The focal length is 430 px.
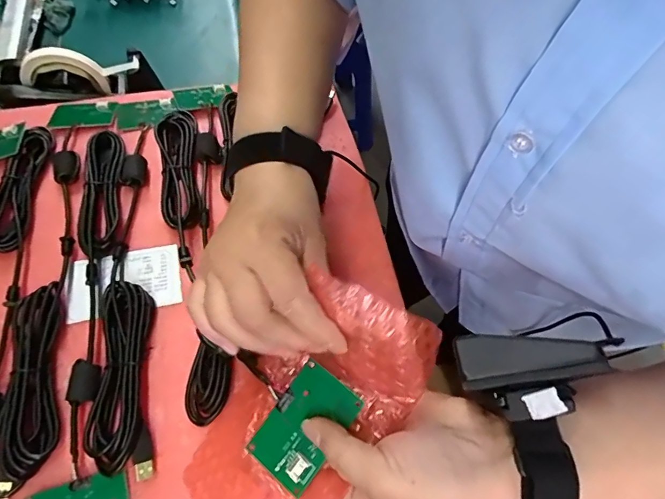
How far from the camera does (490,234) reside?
0.260 m

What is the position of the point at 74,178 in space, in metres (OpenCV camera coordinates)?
(-0.260, -0.071, 0.433)

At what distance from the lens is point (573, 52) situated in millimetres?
161

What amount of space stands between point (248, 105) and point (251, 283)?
0.495 ft

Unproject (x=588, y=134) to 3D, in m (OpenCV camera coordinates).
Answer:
(0.100, -0.045, 0.168)

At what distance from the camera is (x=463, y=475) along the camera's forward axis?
211 millimetres

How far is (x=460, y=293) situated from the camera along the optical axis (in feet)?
1.465

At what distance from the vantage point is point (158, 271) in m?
0.402

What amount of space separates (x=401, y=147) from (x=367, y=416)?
0.166 m

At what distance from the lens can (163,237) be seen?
41.7 cm

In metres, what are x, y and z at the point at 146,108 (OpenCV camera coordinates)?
(-0.214, -0.163, 0.495)

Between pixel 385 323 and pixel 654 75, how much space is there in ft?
0.533

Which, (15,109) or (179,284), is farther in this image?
(15,109)

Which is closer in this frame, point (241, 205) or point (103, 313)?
point (241, 205)

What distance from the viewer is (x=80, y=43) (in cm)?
70.2

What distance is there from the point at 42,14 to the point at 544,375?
0.868 metres

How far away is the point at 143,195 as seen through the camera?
435mm

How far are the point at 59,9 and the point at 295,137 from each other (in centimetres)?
67.4

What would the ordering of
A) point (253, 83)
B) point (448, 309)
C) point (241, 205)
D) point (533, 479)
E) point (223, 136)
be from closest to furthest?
point (533, 479)
point (241, 205)
point (253, 83)
point (223, 136)
point (448, 309)

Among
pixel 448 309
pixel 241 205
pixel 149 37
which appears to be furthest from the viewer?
pixel 149 37

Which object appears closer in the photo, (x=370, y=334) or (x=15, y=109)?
(x=370, y=334)

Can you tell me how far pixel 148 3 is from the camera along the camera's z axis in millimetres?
741
